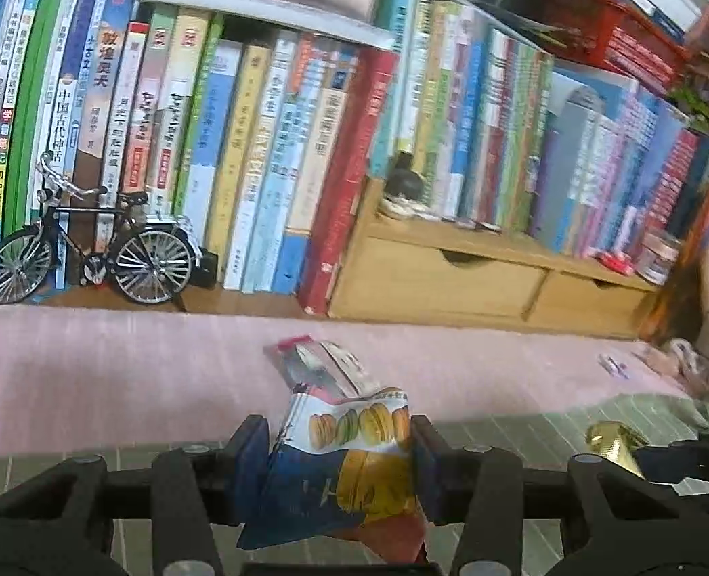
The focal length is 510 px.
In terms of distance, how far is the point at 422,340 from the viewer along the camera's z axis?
1.491 feet

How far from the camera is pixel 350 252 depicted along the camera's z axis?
0.434 metres

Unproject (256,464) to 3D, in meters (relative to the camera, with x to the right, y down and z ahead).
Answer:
(-0.022, 0.039, 0.108)

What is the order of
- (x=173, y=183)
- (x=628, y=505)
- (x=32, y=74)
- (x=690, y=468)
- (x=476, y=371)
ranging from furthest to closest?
(x=476, y=371) > (x=173, y=183) > (x=32, y=74) > (x=690, y=468) > (x=628, y=505)

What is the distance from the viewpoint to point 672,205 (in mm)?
620

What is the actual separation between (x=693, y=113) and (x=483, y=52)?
0.423 metres

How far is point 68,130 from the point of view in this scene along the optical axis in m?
0.310

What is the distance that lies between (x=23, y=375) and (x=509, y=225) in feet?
1.665

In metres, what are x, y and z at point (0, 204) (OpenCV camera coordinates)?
(-0.250, -0.062, 0.295)

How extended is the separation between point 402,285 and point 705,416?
1.245 ft

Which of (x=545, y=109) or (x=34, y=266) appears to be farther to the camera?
(x=545, y=109)

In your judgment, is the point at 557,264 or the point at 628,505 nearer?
the point at 628,505

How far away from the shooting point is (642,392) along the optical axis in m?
0.485

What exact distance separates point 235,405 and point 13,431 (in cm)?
13.8

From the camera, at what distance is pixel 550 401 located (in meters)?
0.422

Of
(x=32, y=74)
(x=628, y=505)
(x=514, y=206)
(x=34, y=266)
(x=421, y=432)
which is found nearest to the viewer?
(x=628, y=505)

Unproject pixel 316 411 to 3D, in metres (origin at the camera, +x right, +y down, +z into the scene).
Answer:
(-0.010, 0.033, 0.134)

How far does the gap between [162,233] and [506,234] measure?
356mm

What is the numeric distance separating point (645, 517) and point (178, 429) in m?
0.252

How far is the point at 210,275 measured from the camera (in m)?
0.432

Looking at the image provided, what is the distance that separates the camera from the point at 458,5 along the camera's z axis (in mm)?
417

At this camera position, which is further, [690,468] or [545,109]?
[545,109]

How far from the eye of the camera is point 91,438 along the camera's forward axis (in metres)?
0.239
